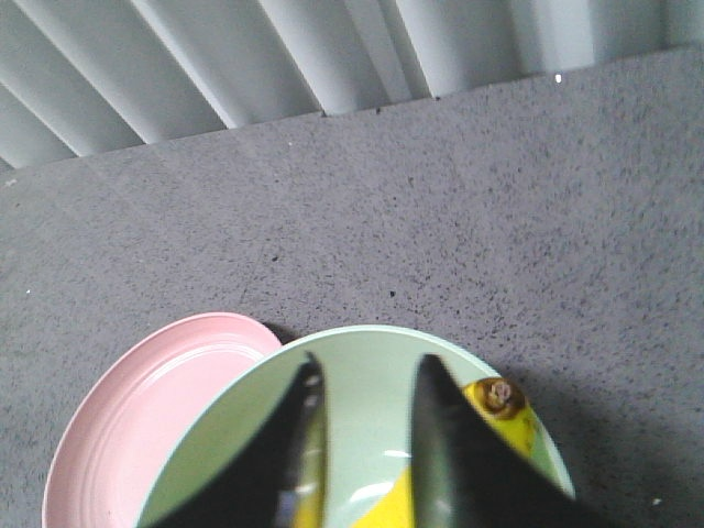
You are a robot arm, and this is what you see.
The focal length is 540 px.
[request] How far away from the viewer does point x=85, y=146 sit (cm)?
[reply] 78 cm
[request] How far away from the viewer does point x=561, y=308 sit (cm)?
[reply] 34 cm
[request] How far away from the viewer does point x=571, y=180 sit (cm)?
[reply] 40 cm
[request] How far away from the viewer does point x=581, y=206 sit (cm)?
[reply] 38 cm
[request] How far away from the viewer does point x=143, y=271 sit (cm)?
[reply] 55 cm
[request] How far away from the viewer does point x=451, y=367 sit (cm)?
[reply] 25 cm
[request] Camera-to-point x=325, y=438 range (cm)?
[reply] 8 cm
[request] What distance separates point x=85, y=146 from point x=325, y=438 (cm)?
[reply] 82 cm
